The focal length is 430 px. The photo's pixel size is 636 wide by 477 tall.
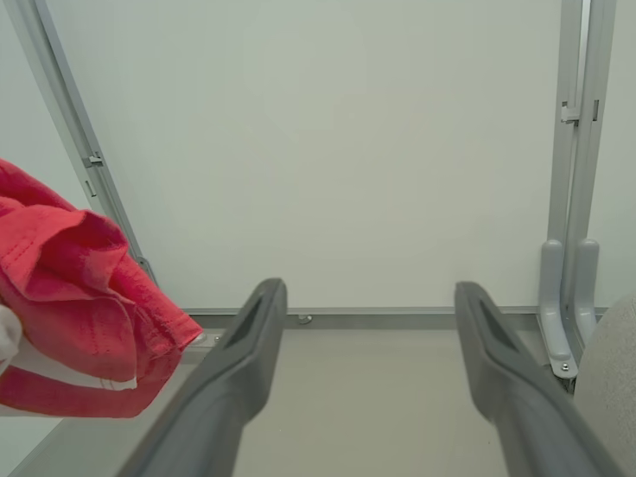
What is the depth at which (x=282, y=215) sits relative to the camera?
95.0 cm

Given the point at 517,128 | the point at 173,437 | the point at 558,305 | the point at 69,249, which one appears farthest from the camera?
the point at 558,305

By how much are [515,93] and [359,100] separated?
27.9cm

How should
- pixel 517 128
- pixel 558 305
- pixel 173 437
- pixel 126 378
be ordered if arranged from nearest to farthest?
pixel 173 437
pixel 126 378
pixel 517 128
pixel 558 305

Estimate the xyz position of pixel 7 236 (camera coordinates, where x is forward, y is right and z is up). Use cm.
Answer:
(18.9, -13.2, 0.1)

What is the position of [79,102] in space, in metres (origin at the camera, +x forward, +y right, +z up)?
(0.943, -0.504, 0.288)

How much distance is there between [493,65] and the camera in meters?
0.72

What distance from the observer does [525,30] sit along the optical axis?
68.2 centimetres

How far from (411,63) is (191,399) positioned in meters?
0.78

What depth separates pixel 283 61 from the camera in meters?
0.81

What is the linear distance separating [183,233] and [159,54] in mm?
391

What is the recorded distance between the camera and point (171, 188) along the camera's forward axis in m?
1.00

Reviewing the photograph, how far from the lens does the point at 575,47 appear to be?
0.67 metres

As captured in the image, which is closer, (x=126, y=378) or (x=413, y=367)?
(x=126, y=378)

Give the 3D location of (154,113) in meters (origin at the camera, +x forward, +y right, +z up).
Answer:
(0.926, -0.341, 0.261)

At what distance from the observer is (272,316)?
99 mm

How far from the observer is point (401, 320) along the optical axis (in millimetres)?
1031

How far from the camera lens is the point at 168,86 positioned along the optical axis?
89.1cm

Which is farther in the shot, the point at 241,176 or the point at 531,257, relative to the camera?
the point at 241,176

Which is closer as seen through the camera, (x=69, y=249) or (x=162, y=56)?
(x=69, y=249)

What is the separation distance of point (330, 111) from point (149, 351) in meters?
0.65

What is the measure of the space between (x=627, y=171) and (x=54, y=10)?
44.85 inches

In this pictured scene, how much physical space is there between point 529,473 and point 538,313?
0.91 m
